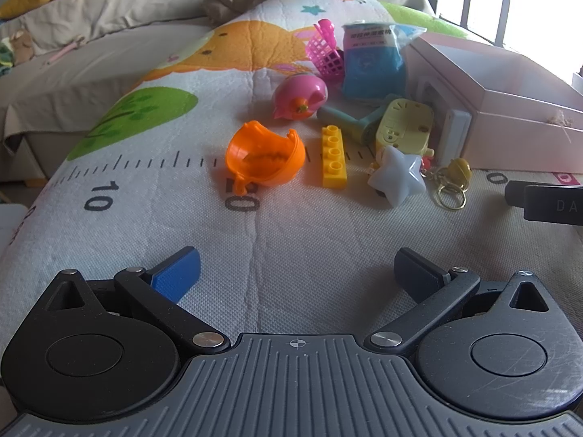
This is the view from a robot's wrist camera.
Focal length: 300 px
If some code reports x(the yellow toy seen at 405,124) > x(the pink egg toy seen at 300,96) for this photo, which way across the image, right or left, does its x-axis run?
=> right
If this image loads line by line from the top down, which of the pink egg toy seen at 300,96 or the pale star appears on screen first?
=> the pink egg toy
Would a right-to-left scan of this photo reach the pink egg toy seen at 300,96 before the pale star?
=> no
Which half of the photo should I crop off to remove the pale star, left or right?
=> right
